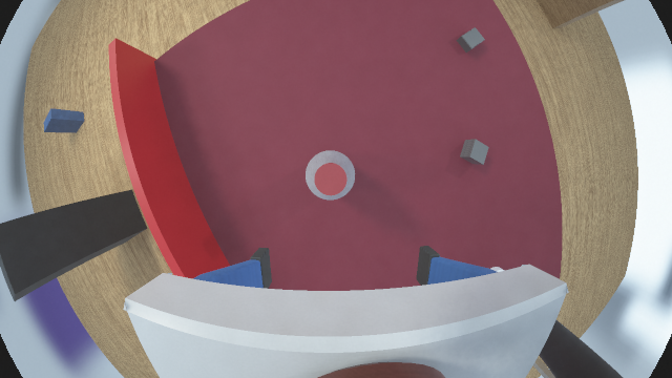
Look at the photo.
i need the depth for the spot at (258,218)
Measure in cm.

37 cm

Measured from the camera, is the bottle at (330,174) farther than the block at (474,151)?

No

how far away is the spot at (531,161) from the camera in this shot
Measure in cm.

37 cm

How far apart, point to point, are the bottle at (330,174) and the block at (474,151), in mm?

274 mm

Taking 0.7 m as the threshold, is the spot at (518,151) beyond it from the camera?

No

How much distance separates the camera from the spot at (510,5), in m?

1.00 m

